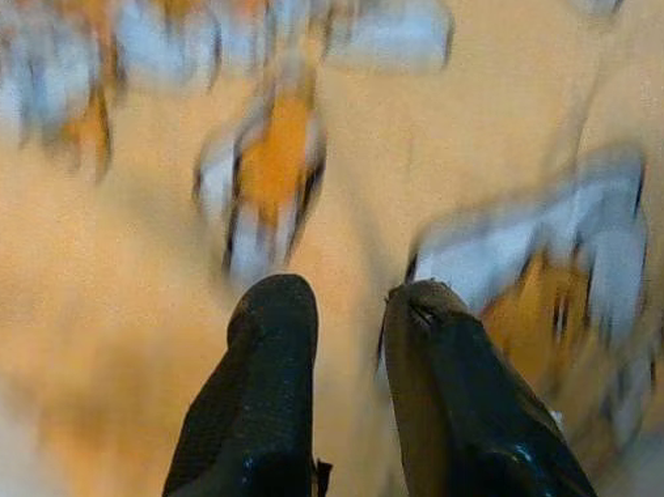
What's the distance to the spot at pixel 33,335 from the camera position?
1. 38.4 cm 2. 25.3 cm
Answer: 2. 25.3 cm
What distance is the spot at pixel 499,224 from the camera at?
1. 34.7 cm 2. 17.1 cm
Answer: 1. 34.7 cm
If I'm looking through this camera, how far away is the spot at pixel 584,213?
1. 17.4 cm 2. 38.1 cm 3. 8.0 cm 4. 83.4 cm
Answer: 2. 38.1 cm
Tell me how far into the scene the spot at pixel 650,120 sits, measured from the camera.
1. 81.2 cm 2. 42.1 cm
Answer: 2. 42.1 cm
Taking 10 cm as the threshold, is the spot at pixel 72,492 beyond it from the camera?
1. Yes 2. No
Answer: 1. Yes
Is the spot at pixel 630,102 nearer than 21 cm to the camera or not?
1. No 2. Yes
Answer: 1. No
